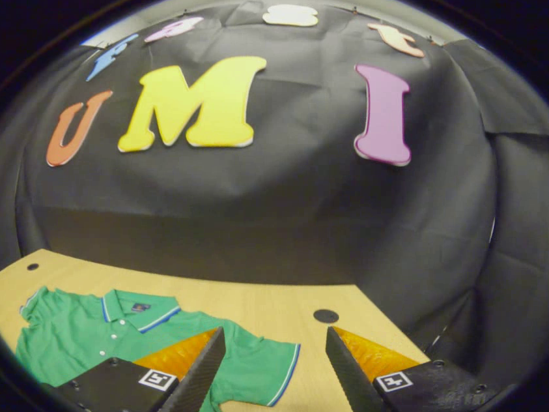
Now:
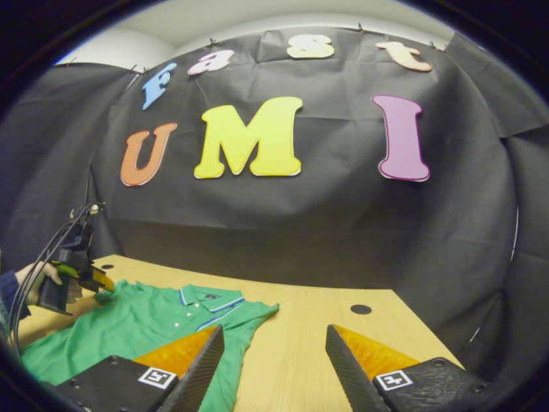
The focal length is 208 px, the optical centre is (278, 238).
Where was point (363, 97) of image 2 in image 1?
[343, 66]
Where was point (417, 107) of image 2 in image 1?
[405, 86]
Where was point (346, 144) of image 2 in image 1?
[314, 112]
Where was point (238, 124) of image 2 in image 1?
[180, 86]
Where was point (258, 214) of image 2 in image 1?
[192, 195]
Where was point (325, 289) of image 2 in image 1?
[277, 289]
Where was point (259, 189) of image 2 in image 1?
[196, 164]
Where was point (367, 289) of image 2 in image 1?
[329, 286]
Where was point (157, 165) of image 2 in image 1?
[82, 139]
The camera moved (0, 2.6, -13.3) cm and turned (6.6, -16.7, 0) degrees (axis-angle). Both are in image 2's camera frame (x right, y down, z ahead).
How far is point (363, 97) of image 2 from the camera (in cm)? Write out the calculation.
Same point in image 1: (343, 66)
Lens distortion: too large to triangulate
Depth ≈ 47.5 cm
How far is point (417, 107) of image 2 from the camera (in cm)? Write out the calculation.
Same point in image 1: (405, 86)
Lens distortion: too large to triangulate
Depth ≈ 40.8 cm
